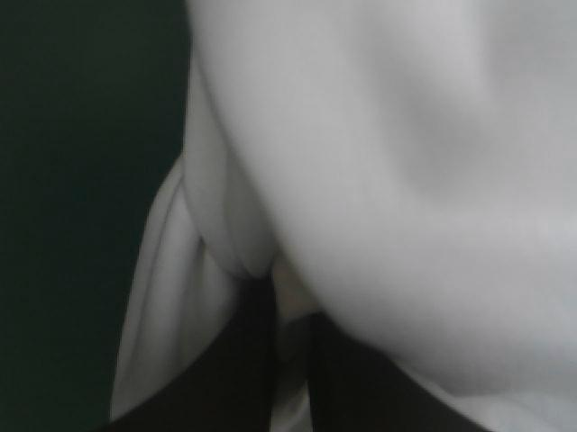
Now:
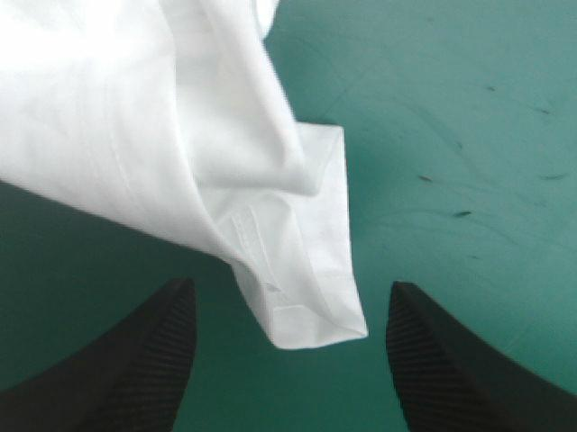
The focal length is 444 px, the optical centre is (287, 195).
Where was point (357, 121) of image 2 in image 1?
out of view
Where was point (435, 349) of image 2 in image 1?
on the gripper
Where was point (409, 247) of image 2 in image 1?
out of view
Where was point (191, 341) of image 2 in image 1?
on the gripper
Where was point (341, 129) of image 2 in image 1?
out of view
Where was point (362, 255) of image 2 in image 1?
out of view
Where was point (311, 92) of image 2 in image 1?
out of view
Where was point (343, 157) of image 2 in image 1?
out of view
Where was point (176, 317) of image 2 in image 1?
on the gripper
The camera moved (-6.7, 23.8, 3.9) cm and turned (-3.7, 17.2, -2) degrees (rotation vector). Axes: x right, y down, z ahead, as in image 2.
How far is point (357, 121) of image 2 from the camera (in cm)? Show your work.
Match in image 1: out of view, so can't triangulate
Depth ≈ 14.5 cm
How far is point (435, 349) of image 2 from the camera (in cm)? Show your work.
Match in image 1: it moves with the camera, so can't triangulate
Depth ≈ 8.9 cm
